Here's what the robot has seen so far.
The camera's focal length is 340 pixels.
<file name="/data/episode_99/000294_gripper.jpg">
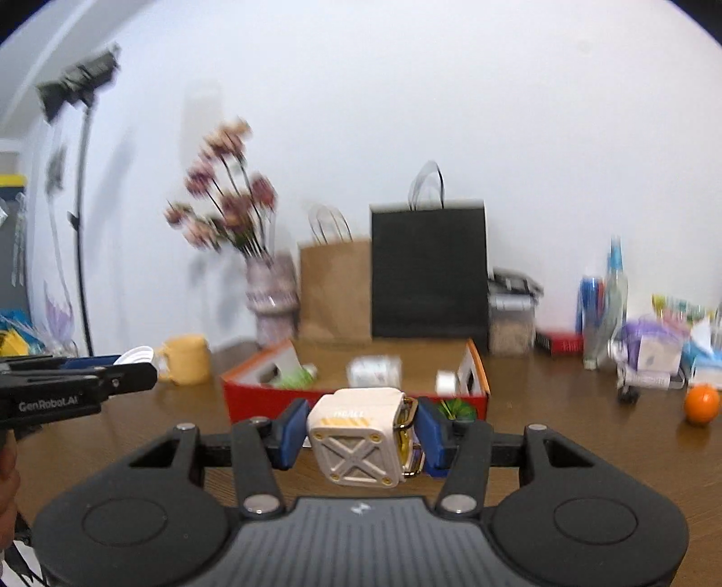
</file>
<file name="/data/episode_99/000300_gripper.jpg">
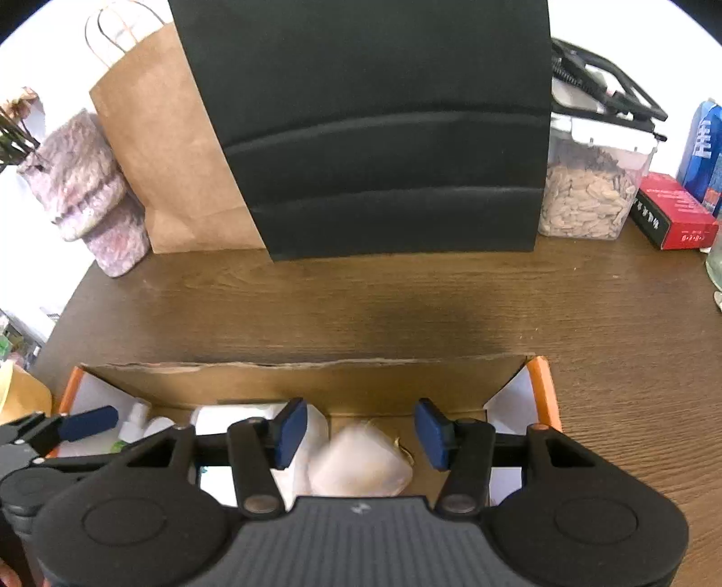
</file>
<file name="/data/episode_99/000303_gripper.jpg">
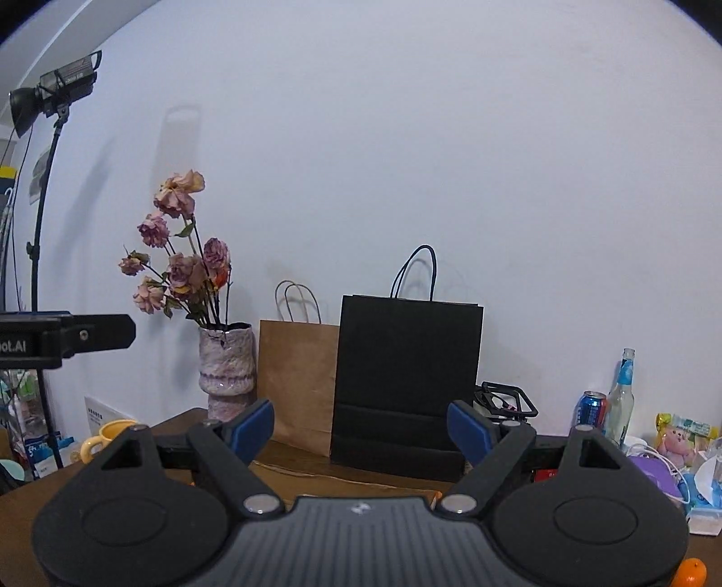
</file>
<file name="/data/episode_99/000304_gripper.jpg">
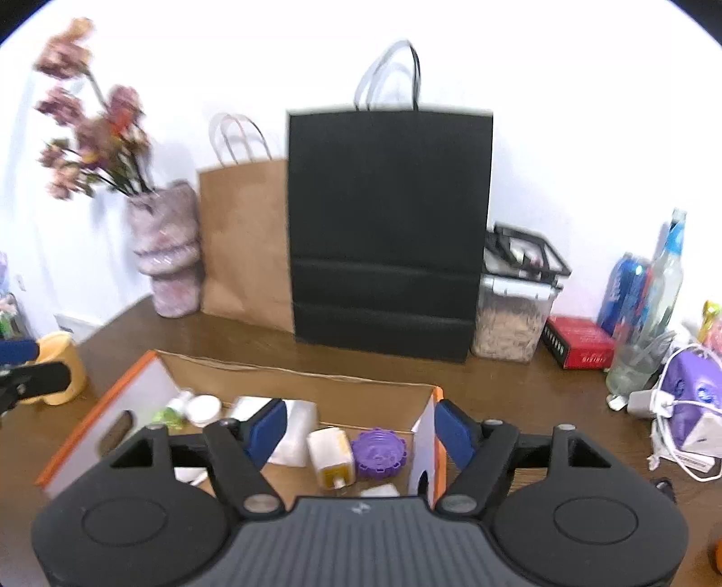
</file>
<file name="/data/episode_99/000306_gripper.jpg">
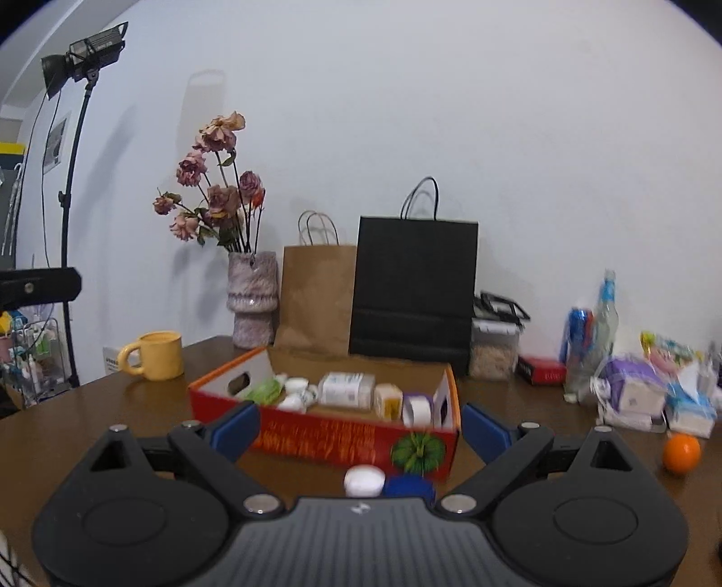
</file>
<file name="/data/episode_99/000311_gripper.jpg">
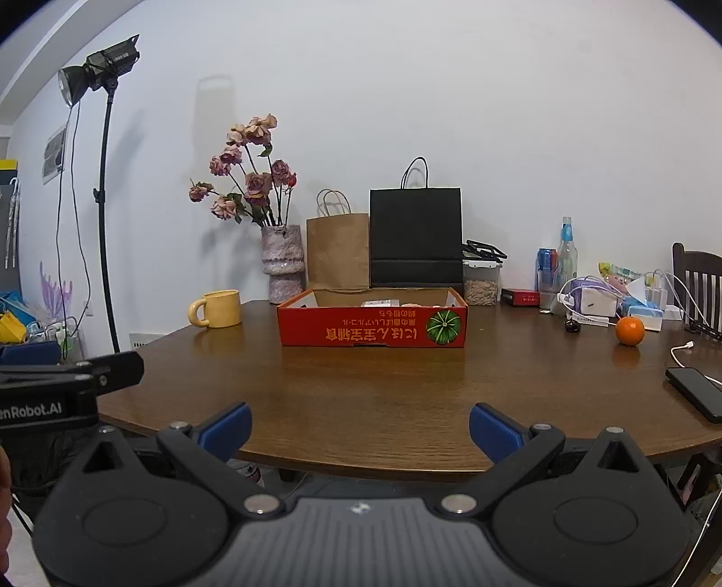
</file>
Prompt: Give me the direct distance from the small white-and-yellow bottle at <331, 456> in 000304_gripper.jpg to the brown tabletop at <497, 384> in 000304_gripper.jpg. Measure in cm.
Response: about 24.5 centimeters

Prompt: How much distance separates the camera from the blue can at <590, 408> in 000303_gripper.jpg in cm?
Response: about 54.2 centimeters

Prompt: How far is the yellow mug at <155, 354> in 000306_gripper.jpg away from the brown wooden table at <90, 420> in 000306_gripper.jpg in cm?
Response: about 19.8 centimeters

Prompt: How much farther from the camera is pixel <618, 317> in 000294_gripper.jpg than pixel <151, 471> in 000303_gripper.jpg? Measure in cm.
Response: 55.0 centimeters

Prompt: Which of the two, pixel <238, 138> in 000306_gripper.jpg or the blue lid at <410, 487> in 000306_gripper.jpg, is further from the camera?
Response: pixel <238, 138> in 000306_gripper.jpg

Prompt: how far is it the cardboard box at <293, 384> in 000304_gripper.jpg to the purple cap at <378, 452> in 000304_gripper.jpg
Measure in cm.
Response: about 10.9 centimeters

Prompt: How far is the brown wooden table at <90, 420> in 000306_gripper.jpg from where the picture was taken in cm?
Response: about 37.1 centimeters

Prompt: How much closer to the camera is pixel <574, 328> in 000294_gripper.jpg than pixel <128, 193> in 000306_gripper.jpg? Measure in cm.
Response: 28.5 centimeters

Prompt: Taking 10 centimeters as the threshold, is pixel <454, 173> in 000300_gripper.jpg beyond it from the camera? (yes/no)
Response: yes

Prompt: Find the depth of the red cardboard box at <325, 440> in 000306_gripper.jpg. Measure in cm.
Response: about 34.9 centimeters

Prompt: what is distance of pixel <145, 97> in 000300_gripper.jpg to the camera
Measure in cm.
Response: about 22.4 centimeters

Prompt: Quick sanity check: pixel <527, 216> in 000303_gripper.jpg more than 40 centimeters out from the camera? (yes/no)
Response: yes

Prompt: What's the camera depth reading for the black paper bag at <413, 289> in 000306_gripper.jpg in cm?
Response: about 67.7 centimeters

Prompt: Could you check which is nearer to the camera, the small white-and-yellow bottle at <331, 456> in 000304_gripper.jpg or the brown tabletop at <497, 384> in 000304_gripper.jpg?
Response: the small white-and-yellow bottle

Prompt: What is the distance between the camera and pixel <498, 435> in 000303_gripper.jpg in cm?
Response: about 9.7 centimeters

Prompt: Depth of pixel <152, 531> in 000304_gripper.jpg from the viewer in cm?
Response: about 4.1 centimeters

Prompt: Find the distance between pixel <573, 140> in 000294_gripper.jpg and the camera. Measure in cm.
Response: about 61.3 centimeters

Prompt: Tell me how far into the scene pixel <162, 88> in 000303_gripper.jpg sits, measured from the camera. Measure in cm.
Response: about 81.5 centimeters

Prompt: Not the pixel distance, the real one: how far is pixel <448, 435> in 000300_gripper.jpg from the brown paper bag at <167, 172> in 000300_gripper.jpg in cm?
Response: about 36.8 centimeters

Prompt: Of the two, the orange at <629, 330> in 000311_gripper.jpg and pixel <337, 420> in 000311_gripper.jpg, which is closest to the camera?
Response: pixel <337, 420> in 000311_gripper.jpg

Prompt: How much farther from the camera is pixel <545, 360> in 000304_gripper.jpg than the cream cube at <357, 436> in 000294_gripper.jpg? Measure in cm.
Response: 32.4 centimeters

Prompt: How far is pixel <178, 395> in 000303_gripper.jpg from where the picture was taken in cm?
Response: about 87.7 centimeters

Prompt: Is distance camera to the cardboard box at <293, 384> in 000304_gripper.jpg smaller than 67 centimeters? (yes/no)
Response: yes

